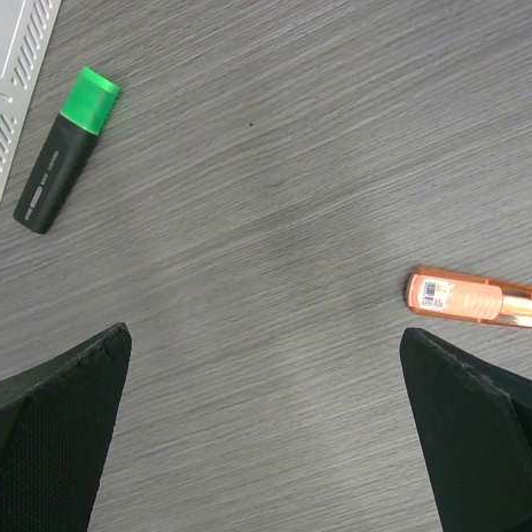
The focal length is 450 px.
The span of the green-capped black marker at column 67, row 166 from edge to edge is 1.0 inches.
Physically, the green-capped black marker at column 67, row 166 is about 4.1 inches in length.
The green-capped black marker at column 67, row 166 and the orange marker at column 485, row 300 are 10.1 inches apart.
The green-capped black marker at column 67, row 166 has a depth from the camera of 10.7 inches.
